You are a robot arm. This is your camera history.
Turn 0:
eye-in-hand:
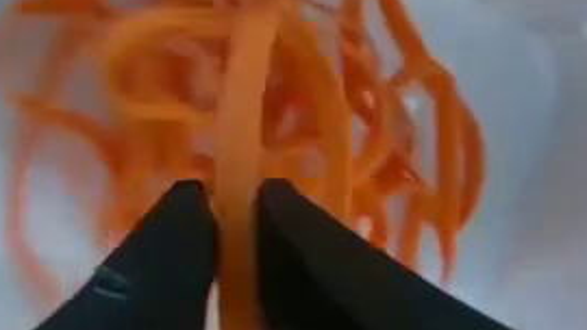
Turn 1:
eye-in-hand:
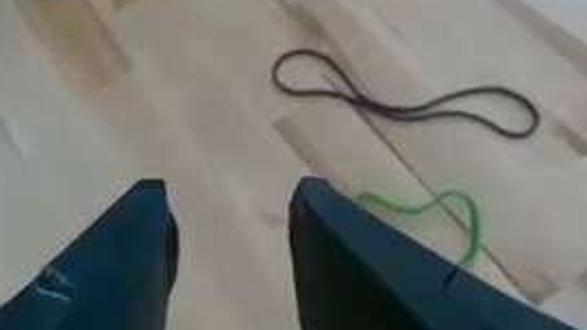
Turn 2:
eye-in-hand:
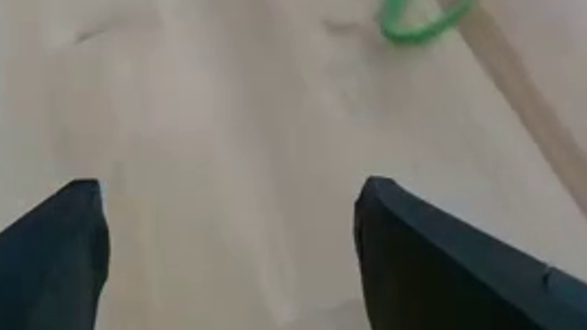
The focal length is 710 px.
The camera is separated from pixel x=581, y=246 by 200 mm.
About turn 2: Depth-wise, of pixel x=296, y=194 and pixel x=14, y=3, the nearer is pixel x=296, y=194.
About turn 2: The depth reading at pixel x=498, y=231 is 203 mm.
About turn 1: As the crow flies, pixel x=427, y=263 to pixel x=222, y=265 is 296 mm.
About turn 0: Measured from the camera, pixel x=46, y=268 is 177 mm away.
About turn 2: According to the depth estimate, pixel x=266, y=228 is 210 mm from the camera.
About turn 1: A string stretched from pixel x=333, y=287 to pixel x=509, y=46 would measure 380 mm.
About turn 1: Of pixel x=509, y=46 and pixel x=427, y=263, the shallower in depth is pixel x=427, y=263.
